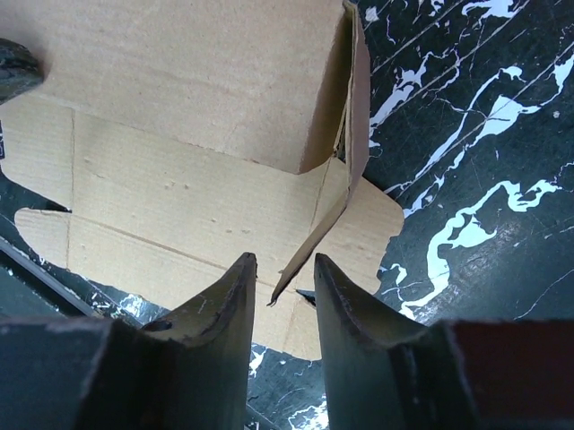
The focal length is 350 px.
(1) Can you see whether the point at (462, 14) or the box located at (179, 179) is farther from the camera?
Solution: The box located at (179, 179)
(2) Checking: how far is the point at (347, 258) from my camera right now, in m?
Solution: ~0.207 meters
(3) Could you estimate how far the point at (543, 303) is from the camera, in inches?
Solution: ~7.4 inches
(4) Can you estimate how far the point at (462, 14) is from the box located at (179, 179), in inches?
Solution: ~6.9 inches
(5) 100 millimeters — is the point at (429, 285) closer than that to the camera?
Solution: No
